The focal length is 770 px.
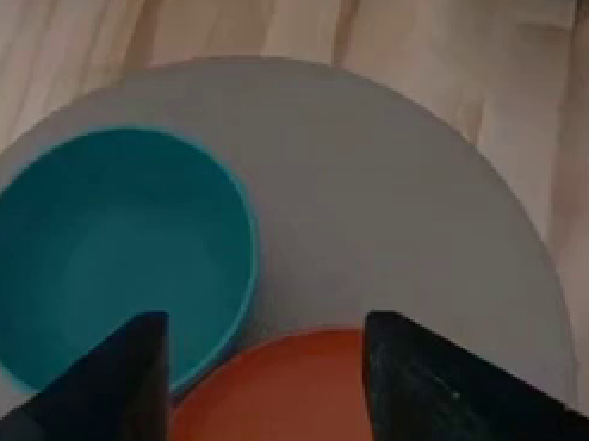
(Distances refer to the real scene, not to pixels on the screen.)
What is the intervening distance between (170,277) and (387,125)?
159mm

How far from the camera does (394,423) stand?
95 millimetres

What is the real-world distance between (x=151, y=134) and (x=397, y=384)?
1.069 feet

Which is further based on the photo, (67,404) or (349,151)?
(349,151)

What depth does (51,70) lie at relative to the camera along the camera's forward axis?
0.514 m

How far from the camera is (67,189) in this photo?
0.416 meters

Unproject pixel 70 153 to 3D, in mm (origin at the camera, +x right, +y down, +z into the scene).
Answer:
(-121, -36, 406)

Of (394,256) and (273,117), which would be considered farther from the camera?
(273,117)

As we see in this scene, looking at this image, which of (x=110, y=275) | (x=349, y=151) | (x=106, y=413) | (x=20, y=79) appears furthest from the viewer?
(x=20, y=79)

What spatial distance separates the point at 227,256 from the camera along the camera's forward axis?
41.0 cm

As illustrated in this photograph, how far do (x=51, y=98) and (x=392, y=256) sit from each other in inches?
9.79

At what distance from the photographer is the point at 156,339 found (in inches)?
3.69

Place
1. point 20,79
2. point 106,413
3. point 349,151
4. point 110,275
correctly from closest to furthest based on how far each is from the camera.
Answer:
point 106,413 < point 110,275 < point 349,151 < point 20,79

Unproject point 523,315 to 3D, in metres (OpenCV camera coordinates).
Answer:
(0.118, 0.050, 0.419)

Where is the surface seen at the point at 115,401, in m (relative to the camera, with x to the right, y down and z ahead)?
(-0.018, 0.018, 0.075)

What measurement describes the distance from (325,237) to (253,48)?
5.61 inches

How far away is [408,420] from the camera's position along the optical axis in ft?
0.296

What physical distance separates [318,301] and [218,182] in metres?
0.090

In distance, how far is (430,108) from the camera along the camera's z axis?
0.475 m

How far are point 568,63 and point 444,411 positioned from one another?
1.441 feet

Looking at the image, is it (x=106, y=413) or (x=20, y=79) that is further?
(x=20, y=79)

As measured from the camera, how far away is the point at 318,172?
462 millimetres

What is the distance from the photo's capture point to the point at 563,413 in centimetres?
7.7
